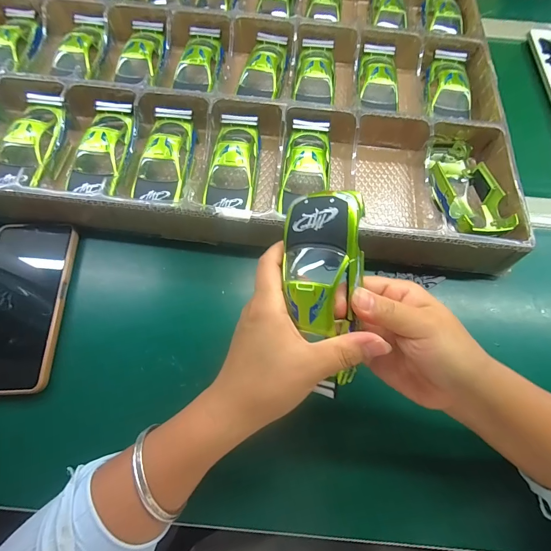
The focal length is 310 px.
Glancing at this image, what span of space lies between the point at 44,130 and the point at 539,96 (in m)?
0.629

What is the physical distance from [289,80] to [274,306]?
0.325 m

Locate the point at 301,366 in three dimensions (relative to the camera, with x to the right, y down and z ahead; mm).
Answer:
(15, 54, 182)

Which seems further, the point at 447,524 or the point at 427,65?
the point at 427,65

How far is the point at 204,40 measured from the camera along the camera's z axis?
1.308 ft

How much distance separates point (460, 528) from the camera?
0.789ft

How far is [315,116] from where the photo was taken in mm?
339

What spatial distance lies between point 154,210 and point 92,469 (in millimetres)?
209

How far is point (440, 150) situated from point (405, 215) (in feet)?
0.325

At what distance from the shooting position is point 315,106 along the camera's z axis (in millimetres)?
337

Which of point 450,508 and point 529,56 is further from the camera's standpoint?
point 529,56

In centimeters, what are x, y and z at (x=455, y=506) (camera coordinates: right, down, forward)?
(14.4, 18.5, 24.5)

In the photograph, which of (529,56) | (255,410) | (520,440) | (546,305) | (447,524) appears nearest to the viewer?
(255,410)

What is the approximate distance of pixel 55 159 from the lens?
1.105 ft

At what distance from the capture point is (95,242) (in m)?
0.330

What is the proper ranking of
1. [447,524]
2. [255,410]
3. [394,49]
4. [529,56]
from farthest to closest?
[529,56] > [394,49] > [447,524] > [255,410]

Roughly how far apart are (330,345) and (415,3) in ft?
1.820

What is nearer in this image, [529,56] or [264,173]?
[264,173]

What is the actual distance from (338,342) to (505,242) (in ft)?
0.683

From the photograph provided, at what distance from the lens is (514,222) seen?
28.7 centimetres

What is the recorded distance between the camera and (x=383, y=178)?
0.357m

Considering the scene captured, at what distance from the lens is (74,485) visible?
201mm

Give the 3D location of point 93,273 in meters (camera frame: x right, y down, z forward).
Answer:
(-0.189, -0.003, 0.317)
